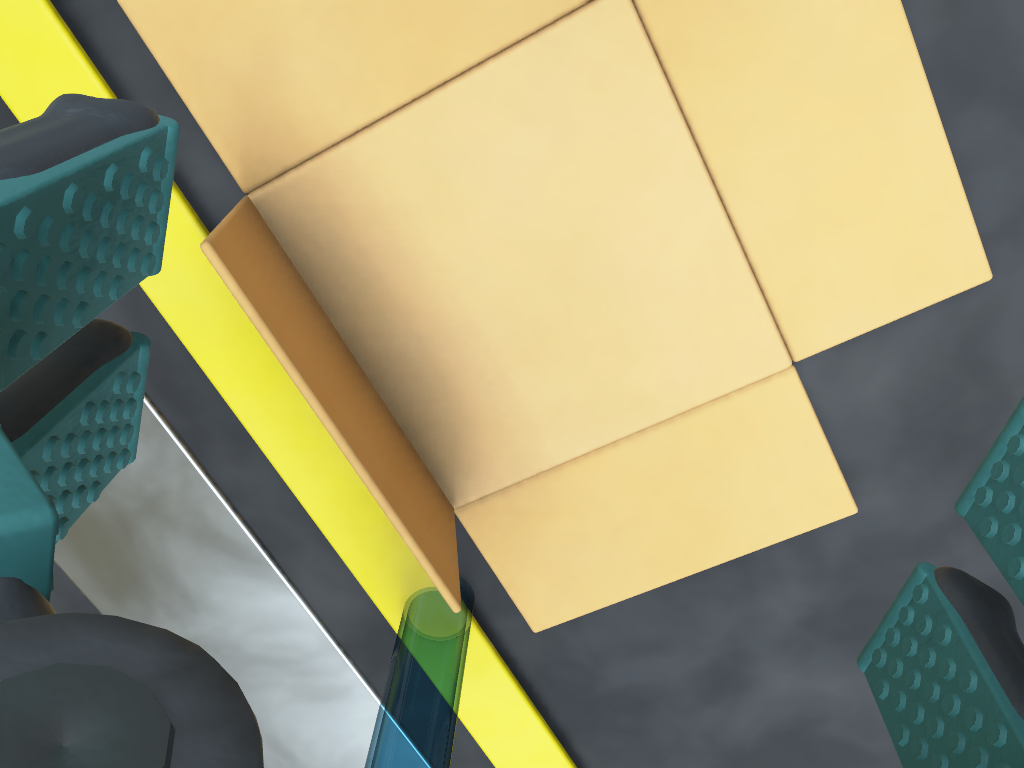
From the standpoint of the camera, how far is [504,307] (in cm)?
30.0

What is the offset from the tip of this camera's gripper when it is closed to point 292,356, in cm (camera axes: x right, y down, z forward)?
(-6.5, -1.3, 12.0)

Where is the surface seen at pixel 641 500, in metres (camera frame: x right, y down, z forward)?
(0.046, 0.041, 0.332)

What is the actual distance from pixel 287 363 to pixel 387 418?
0.070 meters

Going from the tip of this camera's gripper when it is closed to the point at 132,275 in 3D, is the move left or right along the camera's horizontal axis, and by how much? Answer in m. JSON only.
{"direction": "left", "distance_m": 0.053}

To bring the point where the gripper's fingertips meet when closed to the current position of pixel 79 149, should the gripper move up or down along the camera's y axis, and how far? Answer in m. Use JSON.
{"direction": "up", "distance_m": 0.029}

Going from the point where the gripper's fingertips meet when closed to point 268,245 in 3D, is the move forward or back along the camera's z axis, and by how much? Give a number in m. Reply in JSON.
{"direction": "forward", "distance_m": 0.152}

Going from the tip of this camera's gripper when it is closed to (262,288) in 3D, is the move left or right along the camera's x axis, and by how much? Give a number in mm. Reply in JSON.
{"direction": "left", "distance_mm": 75}

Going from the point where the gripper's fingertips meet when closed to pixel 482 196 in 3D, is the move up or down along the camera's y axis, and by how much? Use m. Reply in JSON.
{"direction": "up", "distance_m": 0.062}

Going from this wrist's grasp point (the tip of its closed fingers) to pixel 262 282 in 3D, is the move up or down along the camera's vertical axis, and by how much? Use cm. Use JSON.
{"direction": "up", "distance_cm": 3.3}

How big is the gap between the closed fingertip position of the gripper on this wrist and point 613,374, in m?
0.181

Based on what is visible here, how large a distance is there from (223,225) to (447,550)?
0.121 m

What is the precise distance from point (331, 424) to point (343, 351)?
0.053m

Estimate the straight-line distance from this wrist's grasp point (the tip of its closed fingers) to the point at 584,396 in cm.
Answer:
18.4

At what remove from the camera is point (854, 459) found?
1.059 feet

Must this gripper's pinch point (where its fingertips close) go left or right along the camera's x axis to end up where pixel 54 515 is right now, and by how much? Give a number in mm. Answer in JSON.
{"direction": "left", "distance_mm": 31}

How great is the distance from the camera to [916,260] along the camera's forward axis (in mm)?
287

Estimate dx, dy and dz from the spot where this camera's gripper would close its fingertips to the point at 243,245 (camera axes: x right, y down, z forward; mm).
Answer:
(-81, -44, 129)

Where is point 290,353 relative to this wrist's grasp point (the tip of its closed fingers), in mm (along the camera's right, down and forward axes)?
(-66, -13, 120)

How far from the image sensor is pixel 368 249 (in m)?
0.294
